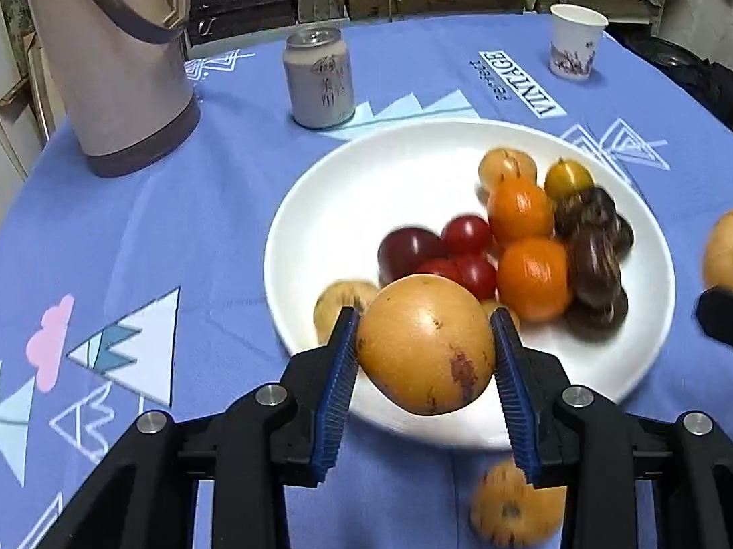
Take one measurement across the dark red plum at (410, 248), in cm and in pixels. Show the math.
Real span ≈ 3.7 cm
Edge pixels: (378, 261), (439, 238)
Span in the image = √((439 − 378)² + (261 − 238)²) = 65 px
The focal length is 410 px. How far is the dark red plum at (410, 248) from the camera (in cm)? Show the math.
Distance = focal length × real span ÷ span in the image = 410 × 3.7 ÷ 65 = 23.3 cm
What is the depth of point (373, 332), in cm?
10.4
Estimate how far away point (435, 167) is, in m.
0.329
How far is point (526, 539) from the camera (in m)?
0.135
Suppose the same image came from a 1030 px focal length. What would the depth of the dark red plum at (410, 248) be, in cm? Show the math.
Distance = focal length × real span ÷ span in the image = 1030 × 3.7 ÷ 65 = 58.6 cm
